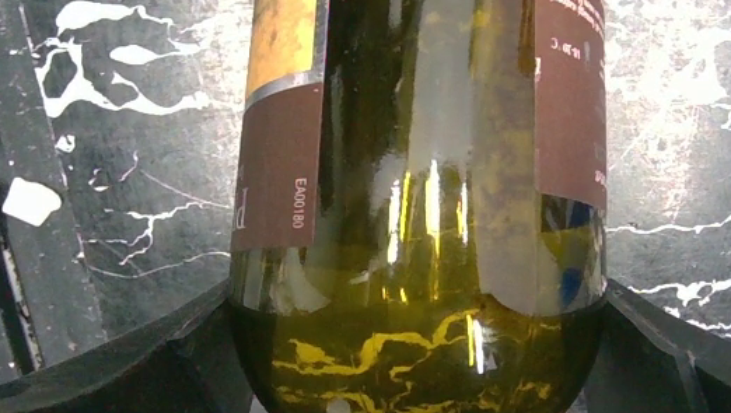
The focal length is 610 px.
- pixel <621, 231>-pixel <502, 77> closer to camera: Pixel <502, 77>.
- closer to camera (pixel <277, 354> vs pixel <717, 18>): Pixel <277, 354>.
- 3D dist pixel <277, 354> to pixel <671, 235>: 0.195 m.
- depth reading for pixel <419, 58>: 0.095 m.
